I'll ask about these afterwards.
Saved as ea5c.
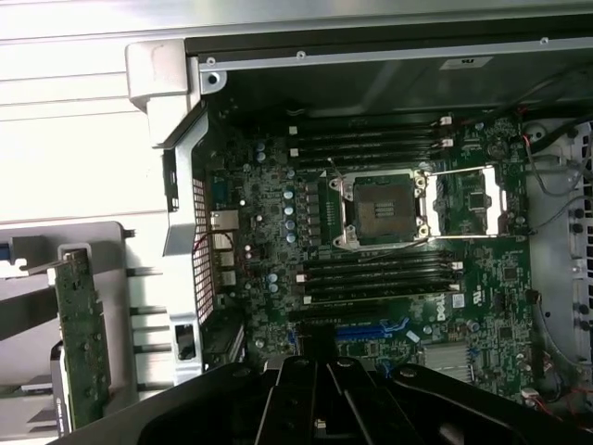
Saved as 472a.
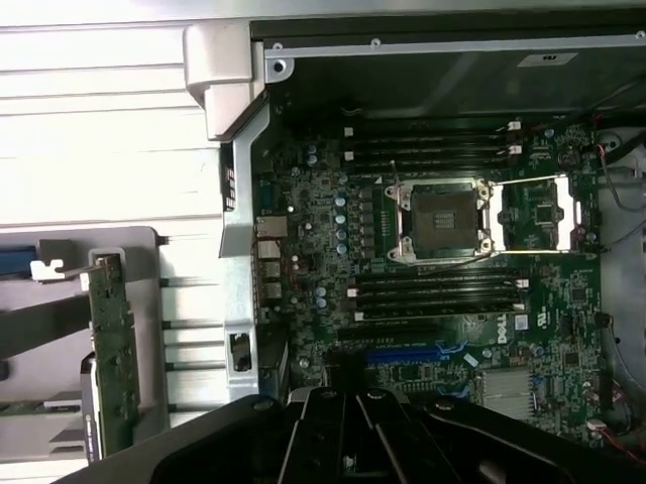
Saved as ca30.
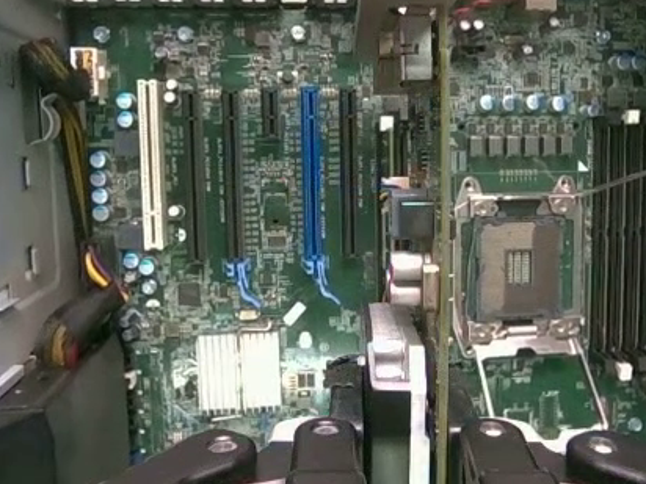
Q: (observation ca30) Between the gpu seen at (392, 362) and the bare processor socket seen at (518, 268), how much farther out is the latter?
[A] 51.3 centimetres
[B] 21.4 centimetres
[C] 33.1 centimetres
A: [B]
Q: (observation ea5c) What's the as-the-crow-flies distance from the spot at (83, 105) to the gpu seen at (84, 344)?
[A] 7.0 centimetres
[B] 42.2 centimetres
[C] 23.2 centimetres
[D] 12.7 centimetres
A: [C]
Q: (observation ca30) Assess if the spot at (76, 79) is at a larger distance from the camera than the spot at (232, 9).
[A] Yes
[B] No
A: [B]
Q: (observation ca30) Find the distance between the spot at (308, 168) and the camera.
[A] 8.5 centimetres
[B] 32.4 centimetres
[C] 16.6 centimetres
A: [B]
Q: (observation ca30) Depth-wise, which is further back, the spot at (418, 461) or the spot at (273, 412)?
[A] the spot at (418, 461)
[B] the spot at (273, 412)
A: [B]
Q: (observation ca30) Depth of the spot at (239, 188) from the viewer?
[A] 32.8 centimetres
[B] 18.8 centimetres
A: [A]
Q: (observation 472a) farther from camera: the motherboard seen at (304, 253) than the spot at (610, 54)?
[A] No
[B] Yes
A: [B]
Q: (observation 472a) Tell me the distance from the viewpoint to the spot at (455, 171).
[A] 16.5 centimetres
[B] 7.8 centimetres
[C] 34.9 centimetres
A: [C]
